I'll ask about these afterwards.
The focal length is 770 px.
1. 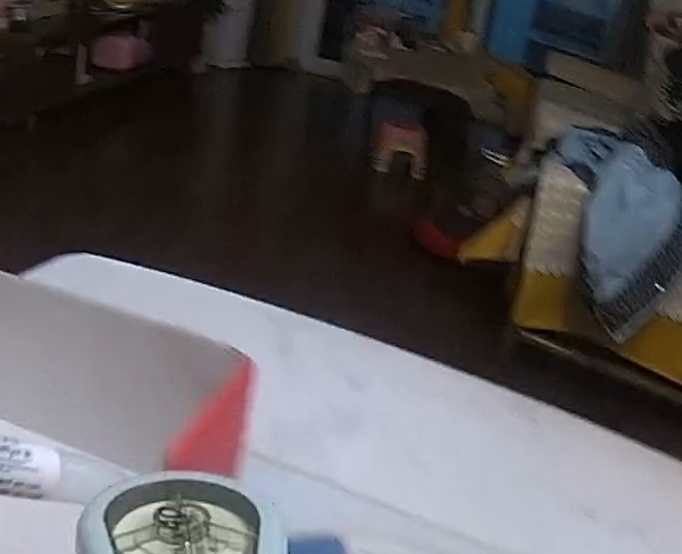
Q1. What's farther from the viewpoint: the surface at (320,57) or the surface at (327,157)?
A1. the surface at (320,57)

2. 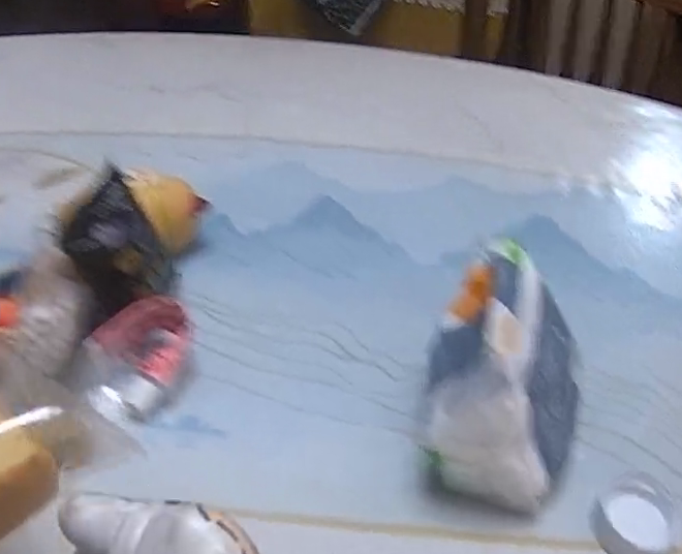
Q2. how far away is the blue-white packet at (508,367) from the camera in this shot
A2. 0.27 m

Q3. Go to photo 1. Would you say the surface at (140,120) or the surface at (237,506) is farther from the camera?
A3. the surface at (140,120)

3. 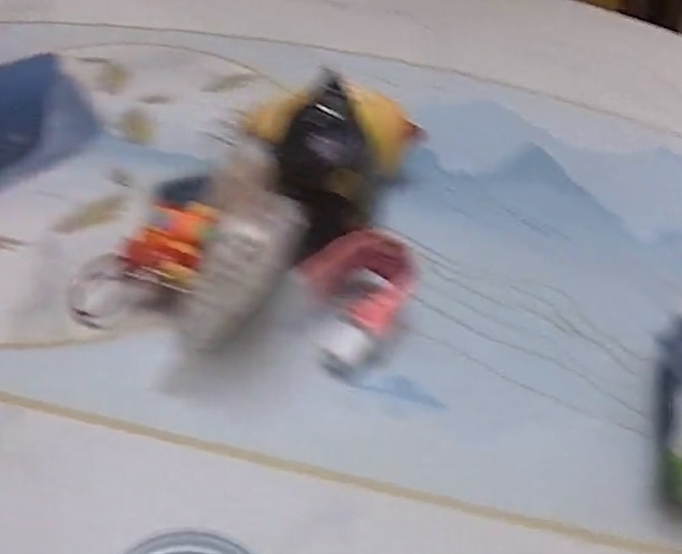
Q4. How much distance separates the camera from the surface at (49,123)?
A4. 0.38 m

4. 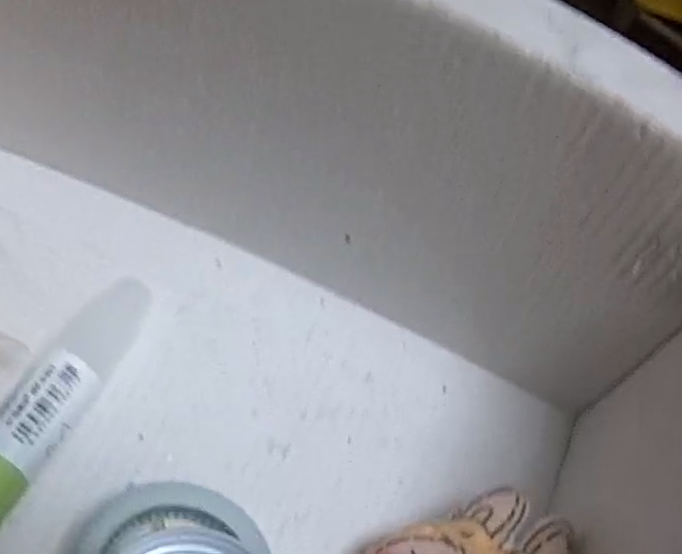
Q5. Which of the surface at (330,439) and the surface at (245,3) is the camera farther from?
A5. the surface at (330,439)

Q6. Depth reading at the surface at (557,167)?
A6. 0.18 m

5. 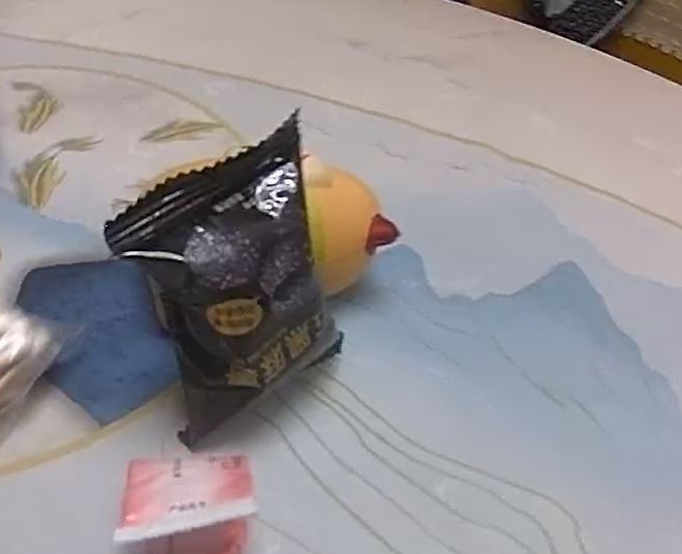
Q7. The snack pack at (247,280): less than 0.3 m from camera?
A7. yes

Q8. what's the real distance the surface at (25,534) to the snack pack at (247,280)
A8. 0.09 m

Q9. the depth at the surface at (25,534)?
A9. 0.17 m

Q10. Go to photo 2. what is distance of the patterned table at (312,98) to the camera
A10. 0.57 m

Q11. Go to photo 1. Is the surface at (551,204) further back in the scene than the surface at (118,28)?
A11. no

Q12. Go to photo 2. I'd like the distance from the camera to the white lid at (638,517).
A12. 0.31 m

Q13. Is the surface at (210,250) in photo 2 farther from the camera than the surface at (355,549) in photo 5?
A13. yes

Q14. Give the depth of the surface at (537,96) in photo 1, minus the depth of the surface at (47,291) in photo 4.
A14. 3.83 m

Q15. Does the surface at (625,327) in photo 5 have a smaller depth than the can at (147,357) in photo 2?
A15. yes

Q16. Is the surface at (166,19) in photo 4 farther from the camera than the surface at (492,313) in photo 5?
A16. no

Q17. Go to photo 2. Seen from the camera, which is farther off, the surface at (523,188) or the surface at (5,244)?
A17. the surface at (523,188)

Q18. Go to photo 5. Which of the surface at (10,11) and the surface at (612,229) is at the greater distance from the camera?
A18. the surface at (10,11)

